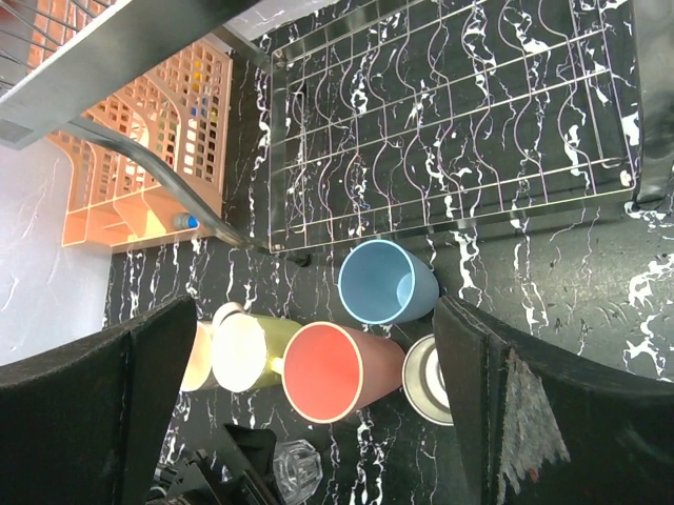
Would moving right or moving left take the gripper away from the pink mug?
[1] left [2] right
1
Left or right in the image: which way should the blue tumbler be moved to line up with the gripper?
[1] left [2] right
1
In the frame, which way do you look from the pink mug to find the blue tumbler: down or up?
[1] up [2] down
1
